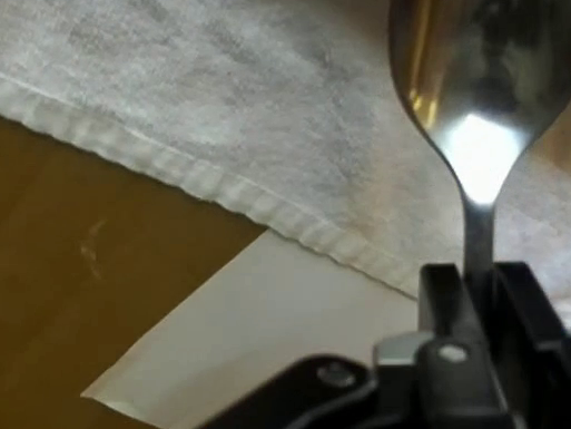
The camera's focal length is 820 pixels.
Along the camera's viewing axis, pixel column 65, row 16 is 10.7 inches out.
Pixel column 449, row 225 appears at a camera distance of 13.5 inches.
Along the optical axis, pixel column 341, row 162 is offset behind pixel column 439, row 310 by 6.6 inches.
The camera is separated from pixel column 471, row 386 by 4.5 inches.
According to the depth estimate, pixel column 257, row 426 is 4.3 inches from the camera.
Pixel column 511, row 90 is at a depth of 6.3 inches.
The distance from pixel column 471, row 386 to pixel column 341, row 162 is 8.1 inches.
